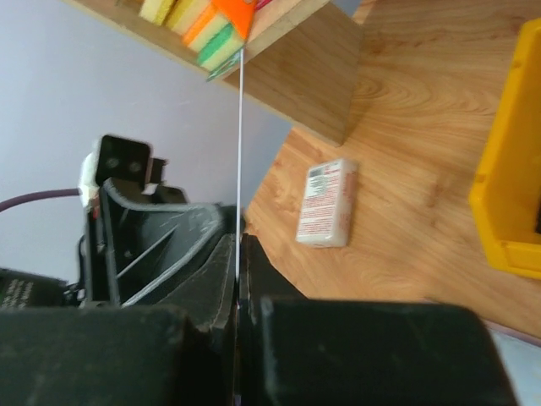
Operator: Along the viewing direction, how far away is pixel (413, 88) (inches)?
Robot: 18.0 inches
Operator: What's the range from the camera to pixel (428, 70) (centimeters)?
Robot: 44.6 centimeters
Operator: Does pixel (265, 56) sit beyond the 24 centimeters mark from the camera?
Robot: yes
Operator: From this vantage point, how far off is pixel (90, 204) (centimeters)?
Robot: 23.1 centimeters
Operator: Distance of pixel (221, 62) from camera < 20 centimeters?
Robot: no
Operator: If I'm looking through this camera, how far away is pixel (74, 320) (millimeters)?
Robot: 32 millimeters
